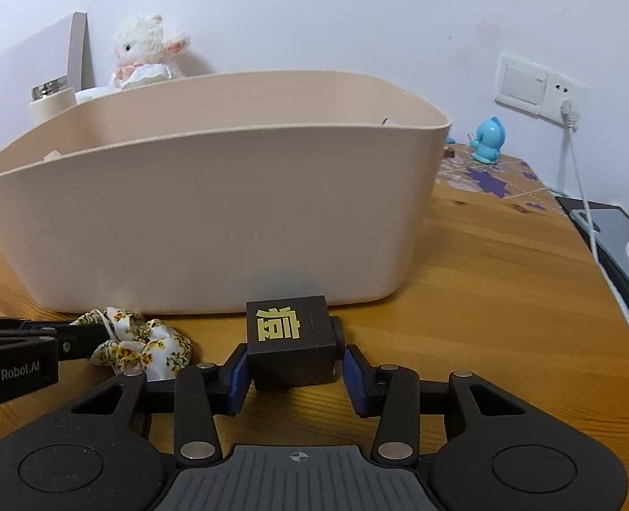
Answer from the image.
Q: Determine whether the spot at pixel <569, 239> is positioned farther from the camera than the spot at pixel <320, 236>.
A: yep
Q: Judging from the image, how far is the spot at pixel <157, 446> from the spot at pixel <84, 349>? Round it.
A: 7cm
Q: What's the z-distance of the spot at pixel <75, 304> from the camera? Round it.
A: 18cm
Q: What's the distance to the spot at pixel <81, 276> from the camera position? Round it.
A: 16cm
